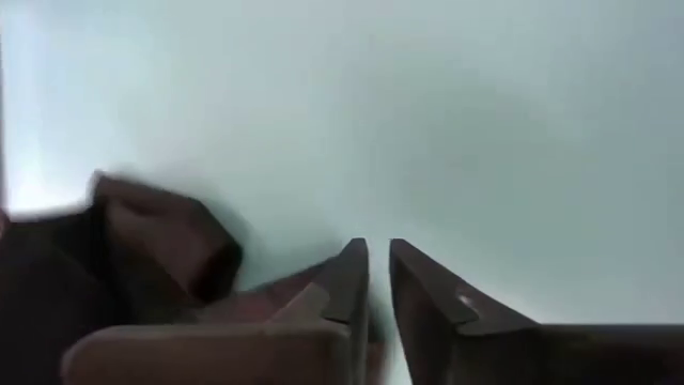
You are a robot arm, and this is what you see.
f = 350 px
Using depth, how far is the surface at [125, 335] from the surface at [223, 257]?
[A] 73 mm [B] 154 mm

B

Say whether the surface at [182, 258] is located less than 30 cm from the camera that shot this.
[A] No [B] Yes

B

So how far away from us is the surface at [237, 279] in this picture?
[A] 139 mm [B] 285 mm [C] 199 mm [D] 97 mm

C

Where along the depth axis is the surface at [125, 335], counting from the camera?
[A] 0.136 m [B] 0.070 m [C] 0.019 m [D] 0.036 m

D

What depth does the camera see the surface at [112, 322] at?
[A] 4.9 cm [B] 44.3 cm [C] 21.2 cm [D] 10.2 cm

C

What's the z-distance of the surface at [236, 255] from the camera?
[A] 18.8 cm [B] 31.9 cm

A

